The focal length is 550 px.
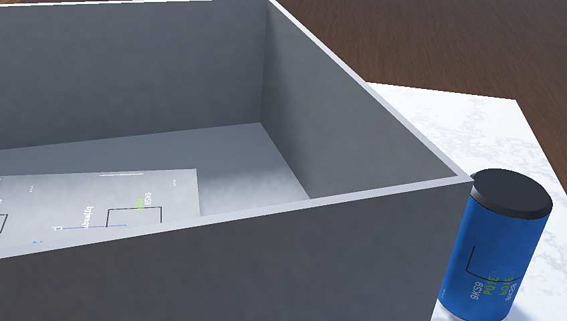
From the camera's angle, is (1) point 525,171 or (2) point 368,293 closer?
(2) point 368,293

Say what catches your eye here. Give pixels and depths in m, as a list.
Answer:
- can (494, 244): 0.424 m

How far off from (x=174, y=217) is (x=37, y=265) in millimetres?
242

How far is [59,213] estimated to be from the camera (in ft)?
1.651

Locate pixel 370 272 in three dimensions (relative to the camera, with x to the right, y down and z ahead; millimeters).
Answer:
(57, 74, 363)

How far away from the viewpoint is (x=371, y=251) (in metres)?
0.352

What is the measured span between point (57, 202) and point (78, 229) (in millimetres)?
48

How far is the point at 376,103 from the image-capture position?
1.448 ft

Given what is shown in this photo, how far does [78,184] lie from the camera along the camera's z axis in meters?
0.542

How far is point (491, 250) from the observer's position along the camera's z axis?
42.8cm

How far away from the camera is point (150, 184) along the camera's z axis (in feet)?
1.811

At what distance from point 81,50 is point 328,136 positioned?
0.970ft

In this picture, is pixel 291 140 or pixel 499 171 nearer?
pixel 499 171

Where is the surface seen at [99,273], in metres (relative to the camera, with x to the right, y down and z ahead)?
(-0.095, 0.059, 0.286)

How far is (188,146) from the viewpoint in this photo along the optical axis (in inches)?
26.70

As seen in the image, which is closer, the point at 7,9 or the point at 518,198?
the point at 518,198

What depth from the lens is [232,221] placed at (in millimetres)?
299

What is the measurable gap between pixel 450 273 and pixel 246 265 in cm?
22.1
